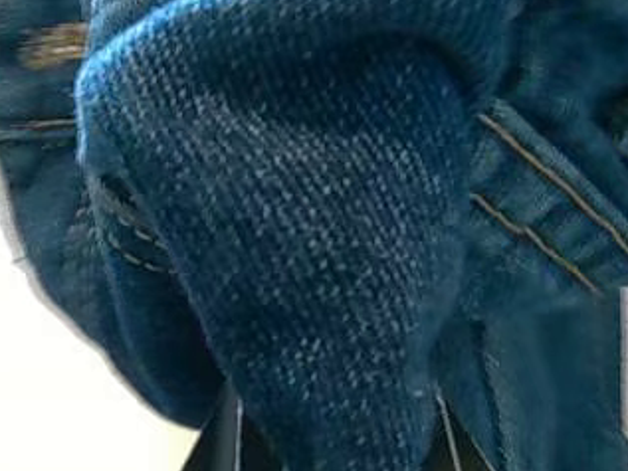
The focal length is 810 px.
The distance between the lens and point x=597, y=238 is 9.8 centimetres.
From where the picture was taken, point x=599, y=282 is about 10.1 centimetres away.
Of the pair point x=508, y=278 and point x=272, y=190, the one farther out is point x=508, y=278.
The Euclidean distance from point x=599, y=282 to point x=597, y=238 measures 0.6 centimetres.
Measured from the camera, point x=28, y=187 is 11.8 centimetres away.
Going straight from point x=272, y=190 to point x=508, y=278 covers 4.5 centimetres.
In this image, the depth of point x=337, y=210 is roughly 6.3 centimetres.
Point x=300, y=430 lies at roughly 6.4 centimetres from the camera.
